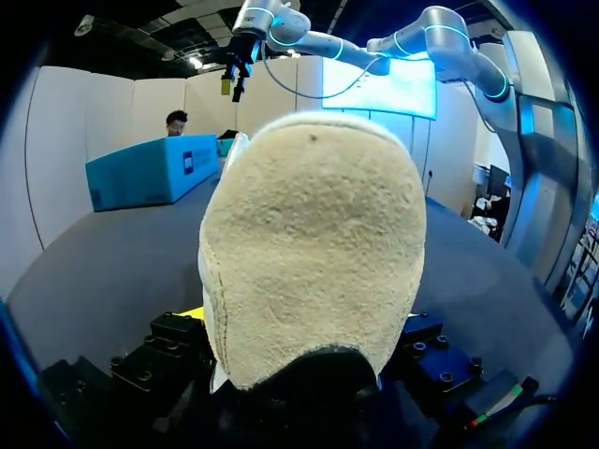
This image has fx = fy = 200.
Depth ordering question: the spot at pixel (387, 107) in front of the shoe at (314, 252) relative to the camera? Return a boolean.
false

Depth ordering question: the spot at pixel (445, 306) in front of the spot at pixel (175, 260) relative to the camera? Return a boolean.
true

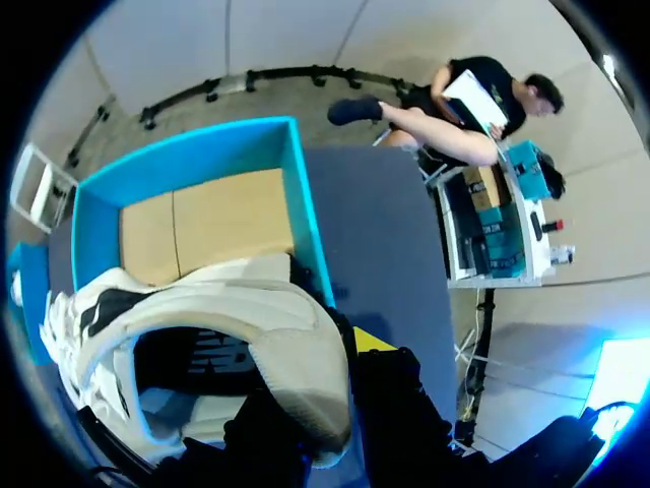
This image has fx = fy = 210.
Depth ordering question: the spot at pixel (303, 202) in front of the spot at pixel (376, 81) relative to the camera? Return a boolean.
true

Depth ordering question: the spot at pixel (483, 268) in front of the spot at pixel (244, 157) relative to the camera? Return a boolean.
false

